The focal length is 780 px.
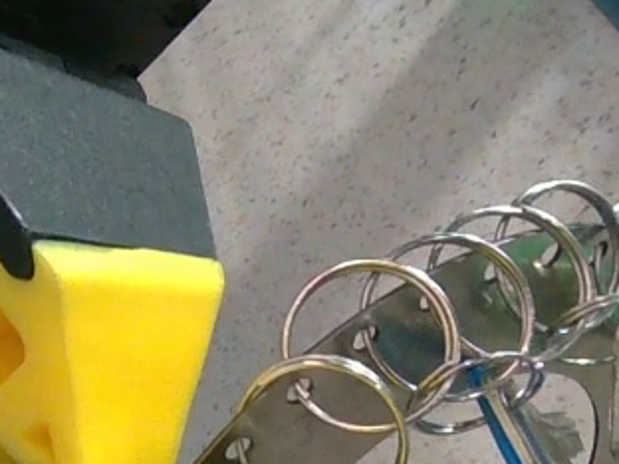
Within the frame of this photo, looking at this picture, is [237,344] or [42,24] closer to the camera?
[42,24]

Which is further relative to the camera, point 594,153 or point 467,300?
point 594,153

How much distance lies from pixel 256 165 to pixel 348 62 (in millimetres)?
73

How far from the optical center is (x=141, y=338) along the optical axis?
3.72 inches

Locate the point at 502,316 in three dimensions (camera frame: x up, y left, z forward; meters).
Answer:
(-0.012, -0.027, 0.115)

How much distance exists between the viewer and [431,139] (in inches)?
14.73

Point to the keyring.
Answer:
(419,310)

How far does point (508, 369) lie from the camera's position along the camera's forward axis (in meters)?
0.115

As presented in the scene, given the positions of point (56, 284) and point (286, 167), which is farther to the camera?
point (286, 167)

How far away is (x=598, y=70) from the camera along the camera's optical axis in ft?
1.103

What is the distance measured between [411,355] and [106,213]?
0.151 feet

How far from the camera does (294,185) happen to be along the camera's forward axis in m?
0.419

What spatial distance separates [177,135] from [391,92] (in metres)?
0.289

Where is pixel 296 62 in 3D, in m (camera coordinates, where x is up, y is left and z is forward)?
(0.096, 0.009, 0.462)

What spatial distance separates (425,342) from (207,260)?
3.2 cm

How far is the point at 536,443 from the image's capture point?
0.125 metres

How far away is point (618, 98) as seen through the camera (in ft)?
1.069

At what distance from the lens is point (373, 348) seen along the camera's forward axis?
107 mm
